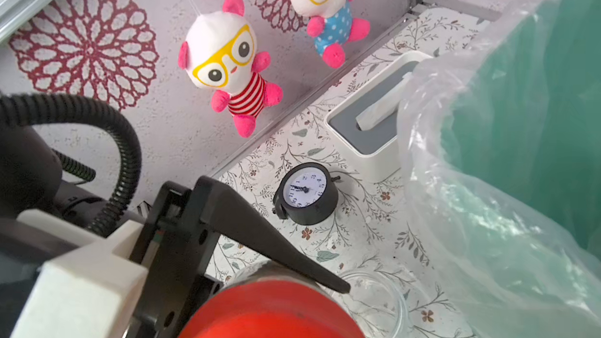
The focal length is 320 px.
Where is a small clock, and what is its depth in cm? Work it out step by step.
Position in the image: (307, 194)
Endpoints: (298, 223), (316, 163)
Apparent size = √((316 − 298)² + (223 − 163)²) = 63 px
Real size ≈ 9.4 cm
Depth = focal length × real size / apparent size = 320 × 9.4 / 63 = 47.7 cm
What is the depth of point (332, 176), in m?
0.53
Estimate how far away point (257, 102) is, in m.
0.59
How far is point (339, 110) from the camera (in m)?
0.52
